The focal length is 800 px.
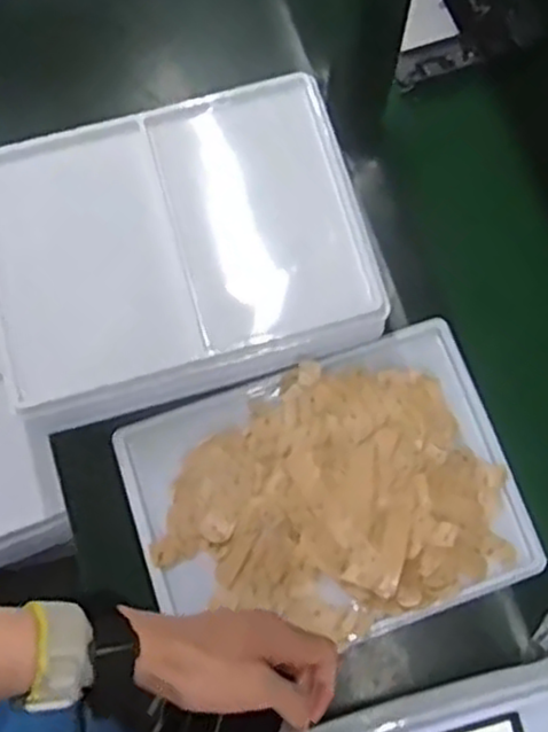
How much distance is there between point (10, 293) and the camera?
732mm

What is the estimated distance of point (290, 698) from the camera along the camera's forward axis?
501 mm

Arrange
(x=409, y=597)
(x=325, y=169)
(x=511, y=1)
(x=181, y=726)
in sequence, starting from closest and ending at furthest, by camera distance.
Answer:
(x=181, y=726)
(x=409, y=597)
(x=325, y=169)
(x=511, y=1)

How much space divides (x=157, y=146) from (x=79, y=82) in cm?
28.6

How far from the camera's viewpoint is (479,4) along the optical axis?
2.759 ft

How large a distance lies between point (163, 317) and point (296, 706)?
361mm

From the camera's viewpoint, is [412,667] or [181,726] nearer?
[181,726]

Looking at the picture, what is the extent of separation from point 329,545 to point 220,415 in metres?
0.151

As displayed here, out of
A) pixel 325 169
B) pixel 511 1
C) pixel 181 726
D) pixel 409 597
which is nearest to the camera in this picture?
pixel 181 726

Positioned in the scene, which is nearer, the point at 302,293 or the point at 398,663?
the point at 398,663

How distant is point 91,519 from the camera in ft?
2.392

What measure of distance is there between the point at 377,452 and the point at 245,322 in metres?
0.166

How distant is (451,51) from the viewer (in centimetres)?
82.1

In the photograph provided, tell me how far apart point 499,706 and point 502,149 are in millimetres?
504

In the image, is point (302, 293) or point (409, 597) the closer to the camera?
point (409, 597)

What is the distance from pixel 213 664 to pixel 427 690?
0.986 ft

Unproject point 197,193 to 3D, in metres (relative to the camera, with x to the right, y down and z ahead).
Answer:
(-0.070, -0.159, 0.736)

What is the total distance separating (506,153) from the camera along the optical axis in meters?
0.773

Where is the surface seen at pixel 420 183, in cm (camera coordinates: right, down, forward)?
(15.1, -18.9, 81.1)

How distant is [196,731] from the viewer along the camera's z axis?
0.536 m

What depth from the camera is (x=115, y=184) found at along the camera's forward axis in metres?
0.735

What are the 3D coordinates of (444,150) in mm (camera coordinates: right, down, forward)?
(175, -221, 804)

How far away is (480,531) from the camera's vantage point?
705 millimetres
